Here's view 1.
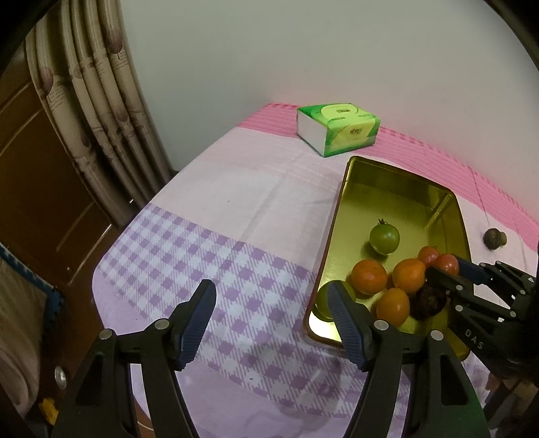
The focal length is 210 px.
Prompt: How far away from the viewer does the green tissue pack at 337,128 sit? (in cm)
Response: 29.2

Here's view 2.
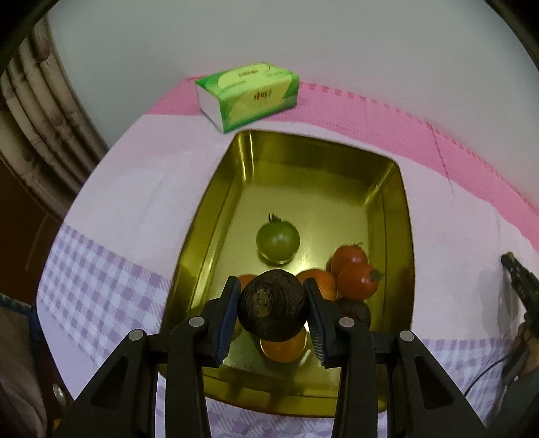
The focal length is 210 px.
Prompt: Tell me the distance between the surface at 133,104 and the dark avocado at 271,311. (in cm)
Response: 75.8

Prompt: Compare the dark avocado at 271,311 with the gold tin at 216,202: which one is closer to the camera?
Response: dark avocado

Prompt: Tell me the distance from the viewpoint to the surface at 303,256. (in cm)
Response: 18.7

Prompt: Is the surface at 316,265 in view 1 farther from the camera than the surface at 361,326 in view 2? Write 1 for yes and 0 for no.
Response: 1

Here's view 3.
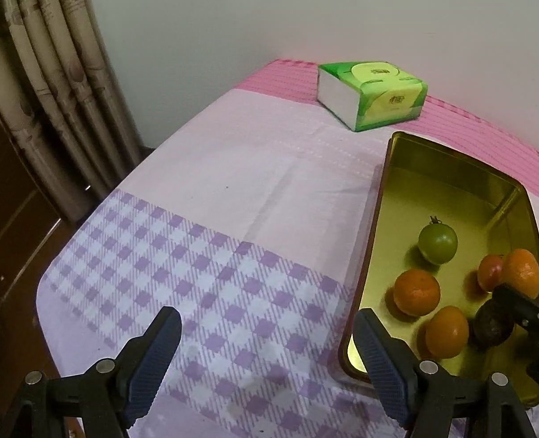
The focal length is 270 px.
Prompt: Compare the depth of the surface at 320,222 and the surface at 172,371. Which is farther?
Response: surface at 320,222

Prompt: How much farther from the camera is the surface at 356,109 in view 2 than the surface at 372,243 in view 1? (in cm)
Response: 8.7

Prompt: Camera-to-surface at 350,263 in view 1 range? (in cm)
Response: 21.5

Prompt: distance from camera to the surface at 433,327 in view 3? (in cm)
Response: 15.8

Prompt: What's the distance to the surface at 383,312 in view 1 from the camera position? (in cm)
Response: 16.0

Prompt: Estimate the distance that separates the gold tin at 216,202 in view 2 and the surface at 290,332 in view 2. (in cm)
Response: 13.0

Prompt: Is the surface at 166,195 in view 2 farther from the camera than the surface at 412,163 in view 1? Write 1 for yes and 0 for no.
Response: 0

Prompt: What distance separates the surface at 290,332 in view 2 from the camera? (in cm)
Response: 9.4

